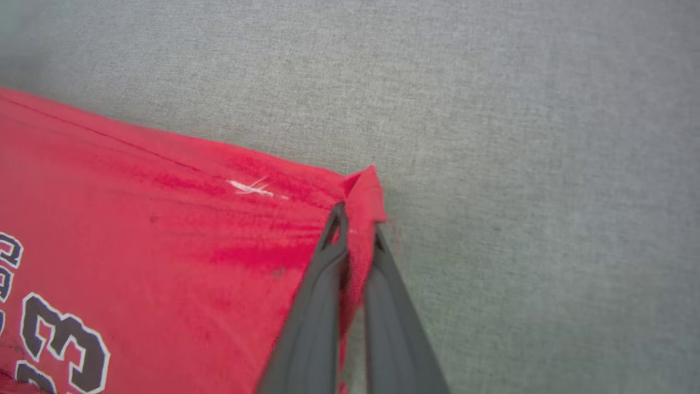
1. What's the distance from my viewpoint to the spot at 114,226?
The spot at 114,226 sits about 149 millimetres away.
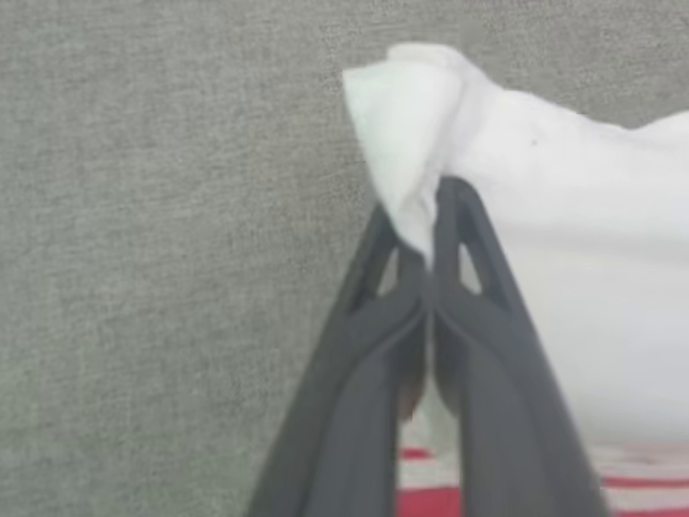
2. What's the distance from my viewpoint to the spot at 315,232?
The spot at 315,232 sits about 203 millimetres away.
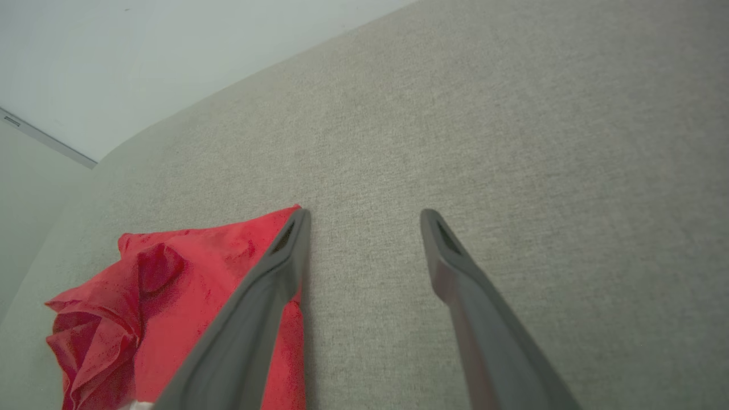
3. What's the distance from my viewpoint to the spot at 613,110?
The spot at 613,110 sits about 174 millimetres away.
